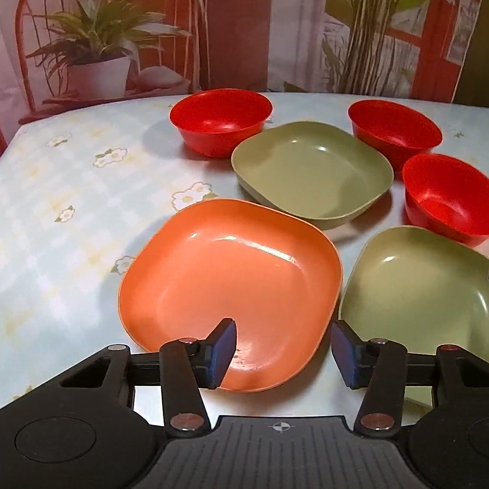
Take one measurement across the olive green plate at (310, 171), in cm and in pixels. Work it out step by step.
Actual span ≈ 15.3 cm
Edge pixels: (242, 142), (377, 198)
Span in the image = sqrt((377 - 242)^2 + (198 - 142)^2) = 146 px
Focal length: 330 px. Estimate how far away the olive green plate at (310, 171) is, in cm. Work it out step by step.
Distance from the camera = focal length * actual span / span in the image = 330 * 15.3 / 146 = 34.6 cm
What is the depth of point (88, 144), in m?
0.379
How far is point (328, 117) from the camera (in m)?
0.443
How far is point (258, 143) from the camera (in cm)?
34.0
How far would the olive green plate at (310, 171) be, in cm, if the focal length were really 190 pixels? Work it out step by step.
Distance from the camera = focal length * actual span / span in the image = 190 * 15.3 / 146 = 19.9 cm
